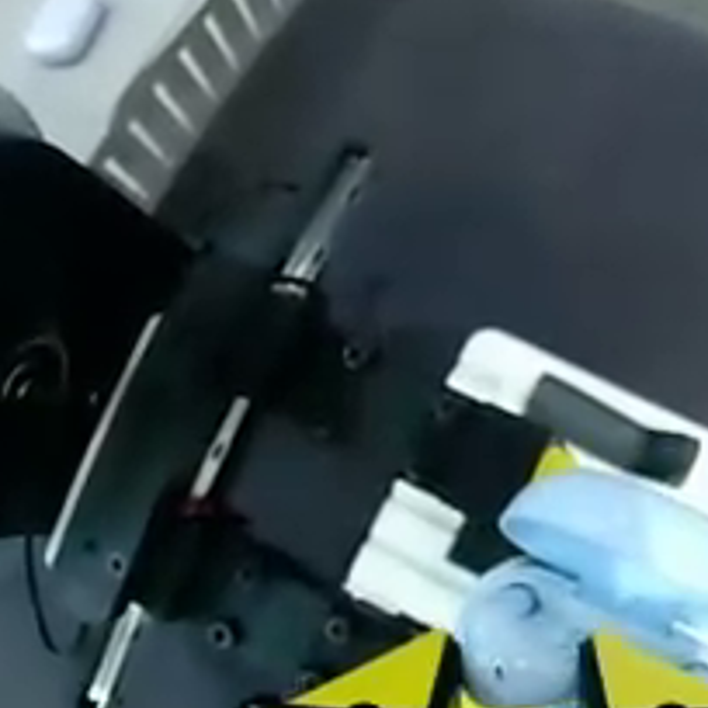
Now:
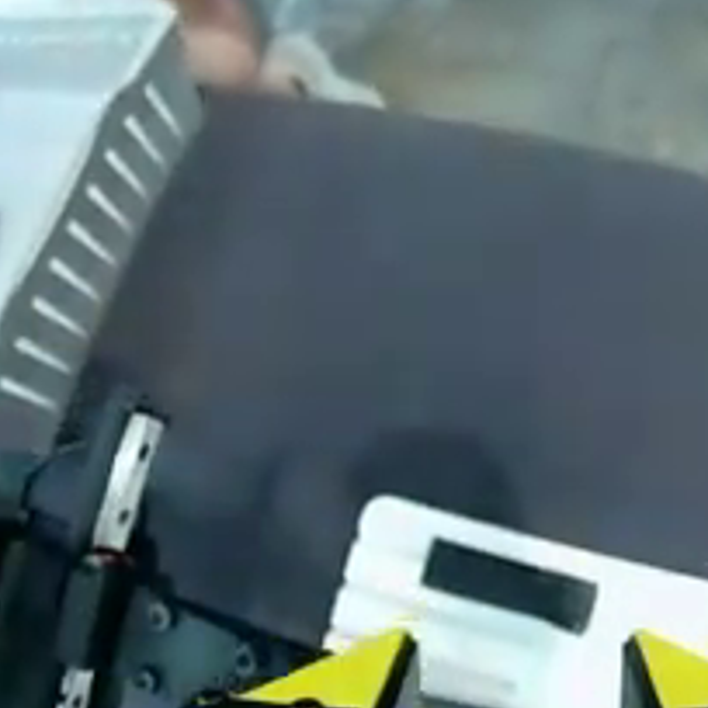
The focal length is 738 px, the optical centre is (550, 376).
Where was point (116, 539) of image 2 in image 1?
[308, 274]
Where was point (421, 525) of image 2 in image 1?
[529, 361]
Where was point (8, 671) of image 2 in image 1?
[156, 404]
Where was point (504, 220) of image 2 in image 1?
[642, 95]
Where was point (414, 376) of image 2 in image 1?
[534, 222]
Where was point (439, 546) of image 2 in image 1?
[546, 381]
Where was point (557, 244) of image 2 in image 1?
[688, 127]
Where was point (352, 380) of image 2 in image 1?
[471, 214]
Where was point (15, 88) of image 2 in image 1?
out of view
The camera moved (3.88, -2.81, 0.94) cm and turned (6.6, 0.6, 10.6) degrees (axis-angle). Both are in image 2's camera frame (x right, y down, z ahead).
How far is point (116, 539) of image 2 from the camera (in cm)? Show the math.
Match in image 1: (308, 274)
Lens distortion: too large to triangulate
Depth by eye ≈ 13.3 cm
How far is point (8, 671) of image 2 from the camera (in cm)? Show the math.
Match in image 1: (156, 404)
Lens distortion: too large to triangulate
Depth by eye ≈ 11.0 cm
